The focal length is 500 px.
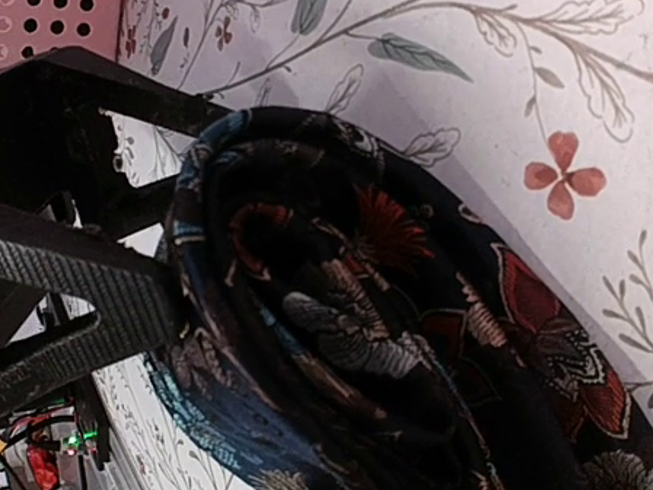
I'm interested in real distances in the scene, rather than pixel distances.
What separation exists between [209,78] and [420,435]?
14.3 centimetres

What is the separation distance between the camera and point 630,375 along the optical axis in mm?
70

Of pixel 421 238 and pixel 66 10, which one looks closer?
pixel 421 238

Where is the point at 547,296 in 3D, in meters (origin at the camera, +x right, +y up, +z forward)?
(0.038, -0.009, 0.079)

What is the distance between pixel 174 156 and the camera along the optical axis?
0.20 meters

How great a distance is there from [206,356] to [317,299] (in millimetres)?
21

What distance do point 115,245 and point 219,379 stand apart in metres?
0.03

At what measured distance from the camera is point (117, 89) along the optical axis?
12.5 centimetres

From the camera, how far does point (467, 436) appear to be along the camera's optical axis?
0.253 feet

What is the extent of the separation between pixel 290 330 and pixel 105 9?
252 millimetres

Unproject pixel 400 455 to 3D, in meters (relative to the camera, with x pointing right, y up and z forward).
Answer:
(0.012, -0.034, 0.074)

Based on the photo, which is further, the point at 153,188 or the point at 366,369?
the point at 153,188

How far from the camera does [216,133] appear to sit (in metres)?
0.09

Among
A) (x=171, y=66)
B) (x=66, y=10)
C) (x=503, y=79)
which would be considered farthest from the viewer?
(x=66, y=10)

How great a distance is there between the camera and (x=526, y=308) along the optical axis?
0.264 ft

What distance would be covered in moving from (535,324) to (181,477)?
211mm

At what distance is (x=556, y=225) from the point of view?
80 millimetres

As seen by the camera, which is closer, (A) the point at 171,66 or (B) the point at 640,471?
(B) the point at 640,471

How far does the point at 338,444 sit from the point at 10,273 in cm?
6.0

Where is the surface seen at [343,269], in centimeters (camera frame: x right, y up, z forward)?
(0.3, -0.4, 8.7)

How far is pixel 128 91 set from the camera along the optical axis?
12.5 cm

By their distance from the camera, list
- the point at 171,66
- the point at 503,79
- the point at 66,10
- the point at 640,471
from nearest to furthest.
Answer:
the point at 640,471, the point at 503,79, the point at 171,66, the point at 66,10

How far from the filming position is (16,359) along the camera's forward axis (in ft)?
0.28
